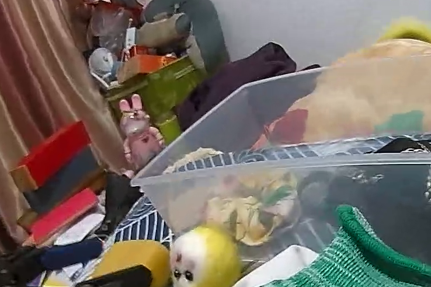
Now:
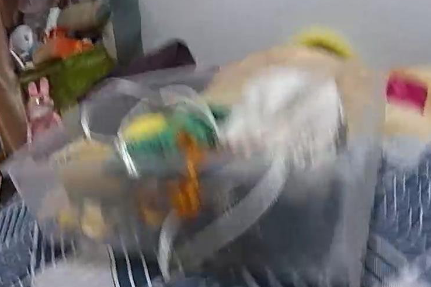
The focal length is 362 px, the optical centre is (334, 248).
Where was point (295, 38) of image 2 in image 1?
[387, 31]
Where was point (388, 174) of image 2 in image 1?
out of view
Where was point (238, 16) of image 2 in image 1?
[322, 15]
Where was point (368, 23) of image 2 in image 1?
out of view
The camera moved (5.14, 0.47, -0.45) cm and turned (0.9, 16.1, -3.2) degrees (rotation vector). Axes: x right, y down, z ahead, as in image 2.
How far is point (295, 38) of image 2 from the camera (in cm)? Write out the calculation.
Match in image 1: (387, 31)
Lens distortion: too large to triangulate
Depth ≈ 135.1 cm
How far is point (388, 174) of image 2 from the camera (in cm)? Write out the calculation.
Match in image 1: out of view, so can't triangulate
Depth ≈ 25.5 cm
